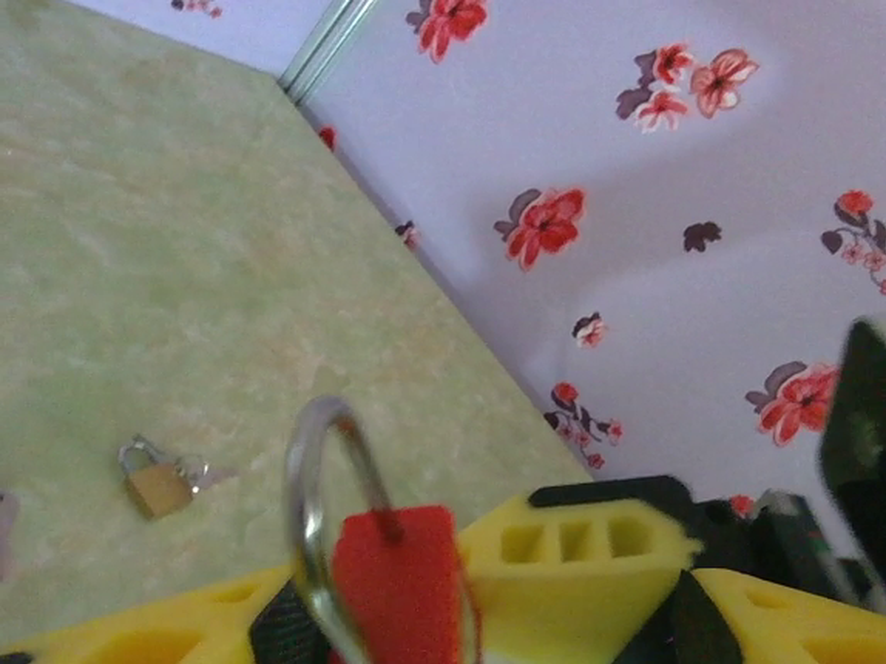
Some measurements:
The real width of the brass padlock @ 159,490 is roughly 1.0 inches.
